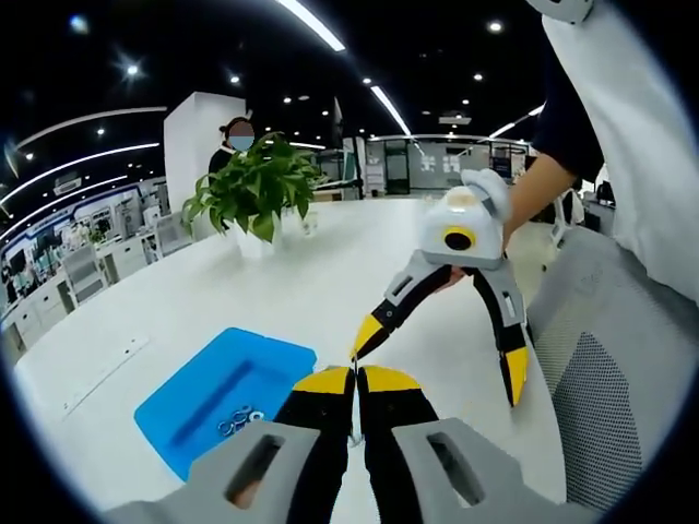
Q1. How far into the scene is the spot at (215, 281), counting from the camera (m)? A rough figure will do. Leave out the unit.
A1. 0.49

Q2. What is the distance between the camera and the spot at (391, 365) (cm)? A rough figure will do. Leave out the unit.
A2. 24

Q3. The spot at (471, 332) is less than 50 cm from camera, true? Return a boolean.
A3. True

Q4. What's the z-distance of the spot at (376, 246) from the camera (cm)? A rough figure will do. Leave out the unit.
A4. 64

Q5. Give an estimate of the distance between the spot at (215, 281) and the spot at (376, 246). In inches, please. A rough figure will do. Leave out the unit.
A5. 17

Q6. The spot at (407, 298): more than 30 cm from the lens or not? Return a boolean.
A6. False

